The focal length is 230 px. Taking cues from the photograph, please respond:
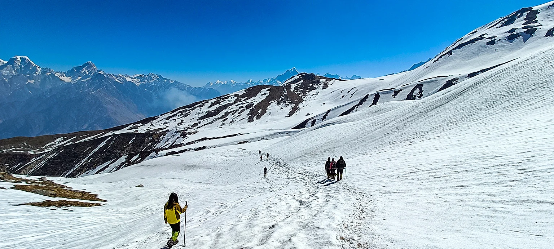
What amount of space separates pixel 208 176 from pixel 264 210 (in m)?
32.2

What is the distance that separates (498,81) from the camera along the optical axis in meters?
29.4

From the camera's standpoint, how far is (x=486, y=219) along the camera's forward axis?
6805 millimetres

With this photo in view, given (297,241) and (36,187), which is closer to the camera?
(297,241)

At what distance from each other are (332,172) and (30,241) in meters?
17.9

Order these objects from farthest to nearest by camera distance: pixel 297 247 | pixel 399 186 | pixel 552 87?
pixel 552 87, pixel 399 186, pixel 297 247

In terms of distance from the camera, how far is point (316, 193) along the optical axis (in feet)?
46.2

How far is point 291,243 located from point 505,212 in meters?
6.35

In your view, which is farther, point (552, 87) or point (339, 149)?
point (339, 149)

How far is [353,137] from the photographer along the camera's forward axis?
116 feet

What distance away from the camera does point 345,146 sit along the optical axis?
106 ft

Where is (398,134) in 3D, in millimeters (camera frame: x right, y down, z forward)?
(14659, 1267, 28453)

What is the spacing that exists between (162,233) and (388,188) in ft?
37.8

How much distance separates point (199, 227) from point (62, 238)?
7754 millimetres

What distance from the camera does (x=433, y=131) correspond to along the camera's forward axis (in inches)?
952

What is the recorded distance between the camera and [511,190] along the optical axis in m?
8.16

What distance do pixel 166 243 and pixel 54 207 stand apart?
682 inches

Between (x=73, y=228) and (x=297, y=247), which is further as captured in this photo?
(x=73, y=228)

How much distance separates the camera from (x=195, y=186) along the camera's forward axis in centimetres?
3222

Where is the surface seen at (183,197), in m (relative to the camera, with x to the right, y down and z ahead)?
(-10.07, 7.88, 25.27)

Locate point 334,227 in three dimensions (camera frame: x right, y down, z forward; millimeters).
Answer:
(1951, 3488, 7914)

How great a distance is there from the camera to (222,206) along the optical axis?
49.9ft

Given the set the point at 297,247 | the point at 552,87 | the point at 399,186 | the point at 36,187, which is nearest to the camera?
the point at 297,247
